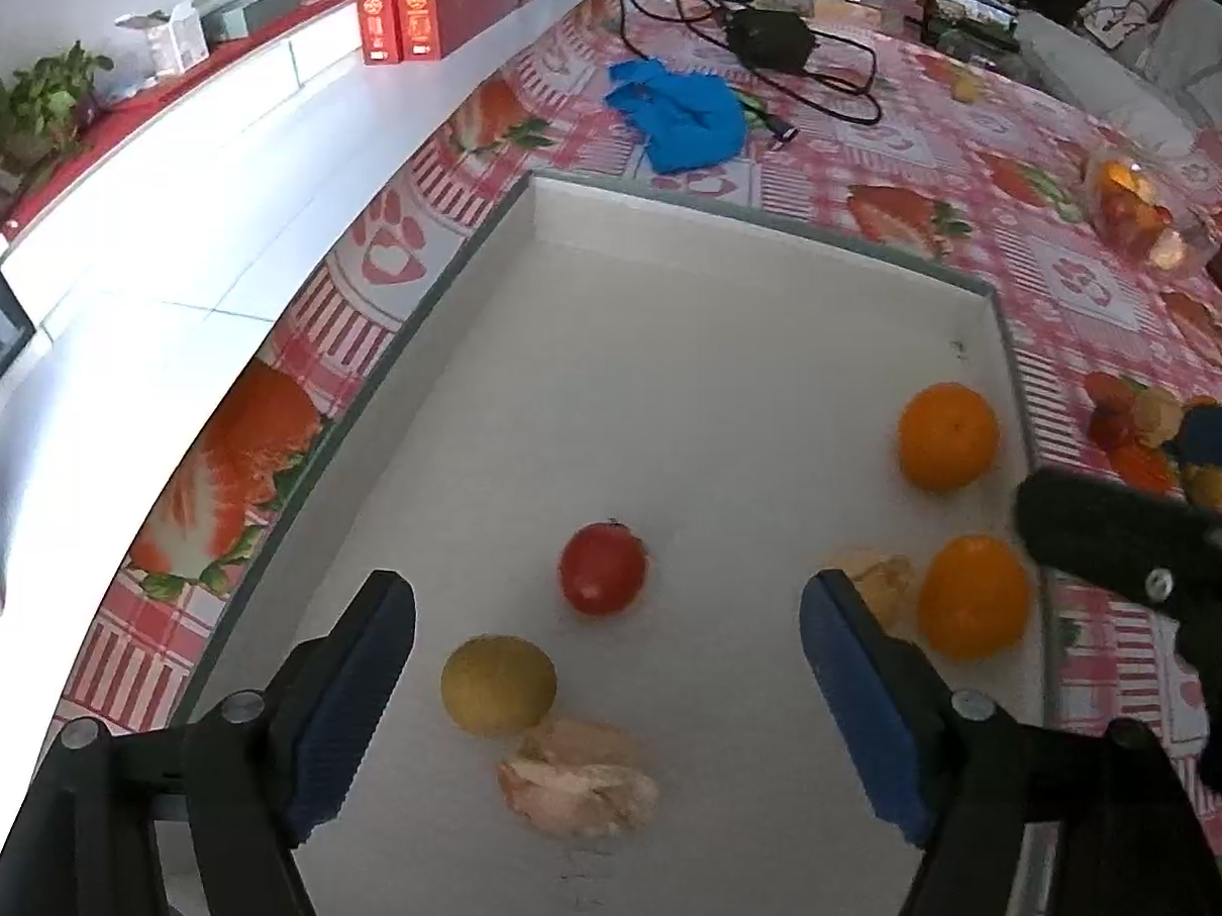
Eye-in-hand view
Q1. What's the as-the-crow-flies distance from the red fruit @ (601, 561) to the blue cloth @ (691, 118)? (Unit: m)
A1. 0.298 m.

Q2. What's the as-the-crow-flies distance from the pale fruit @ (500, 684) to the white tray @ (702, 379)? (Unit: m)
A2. 0.133 m.

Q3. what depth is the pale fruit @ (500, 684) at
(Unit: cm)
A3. 13.0 cm.

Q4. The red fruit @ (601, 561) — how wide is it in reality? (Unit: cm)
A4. 2.4 cm.

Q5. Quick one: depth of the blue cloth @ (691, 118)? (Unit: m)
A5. 0.348 m.

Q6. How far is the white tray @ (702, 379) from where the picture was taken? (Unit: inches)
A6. 8.8 in.

